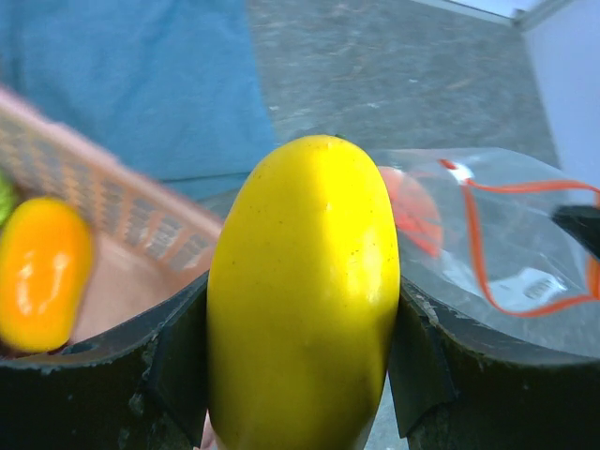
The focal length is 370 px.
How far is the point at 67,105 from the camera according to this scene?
34.5 cm

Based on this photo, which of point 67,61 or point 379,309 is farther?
point 67,61

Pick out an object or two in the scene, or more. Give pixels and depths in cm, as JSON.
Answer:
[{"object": "smooth yellow oval fruit", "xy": [305, 292], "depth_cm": 9.0}, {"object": "orange-yellow fruit", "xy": [42, 270], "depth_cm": 27.7}]

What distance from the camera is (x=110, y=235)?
1.132 ft

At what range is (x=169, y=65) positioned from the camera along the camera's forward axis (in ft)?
1.331

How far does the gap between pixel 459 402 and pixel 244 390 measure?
0.052m

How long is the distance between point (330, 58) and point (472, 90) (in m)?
0.307

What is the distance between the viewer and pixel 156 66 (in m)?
0.396

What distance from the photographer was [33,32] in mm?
336

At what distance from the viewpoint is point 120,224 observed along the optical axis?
303mm

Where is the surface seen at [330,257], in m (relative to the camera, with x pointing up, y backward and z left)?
(-0.008, -0.092, -0.006)

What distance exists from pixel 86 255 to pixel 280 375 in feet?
0.936

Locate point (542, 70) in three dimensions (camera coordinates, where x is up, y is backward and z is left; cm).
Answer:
(34.0, -80.0, -52.3)

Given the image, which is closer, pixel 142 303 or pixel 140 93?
pixel 142 303

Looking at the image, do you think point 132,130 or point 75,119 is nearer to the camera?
point 75,119

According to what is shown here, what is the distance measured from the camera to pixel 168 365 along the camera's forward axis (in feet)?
0.276

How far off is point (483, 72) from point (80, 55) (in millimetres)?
671

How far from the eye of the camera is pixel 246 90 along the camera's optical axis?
44.6 centimetres
